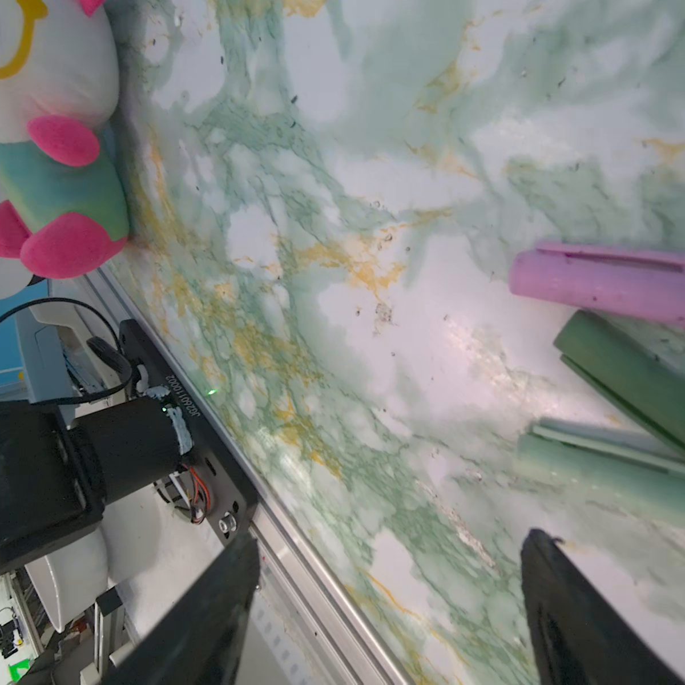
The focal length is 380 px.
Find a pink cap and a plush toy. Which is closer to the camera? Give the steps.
Pink cap: at (628, 288), depth ≈ 10.6 cm
Plush toy: at (34, 117), depth ≈ 22.6 cm
Comparison: 10.6 < 22.6
Closer to the camera: pink cap
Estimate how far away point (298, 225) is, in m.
0.192
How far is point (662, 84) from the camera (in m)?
0.102
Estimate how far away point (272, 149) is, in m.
0.193
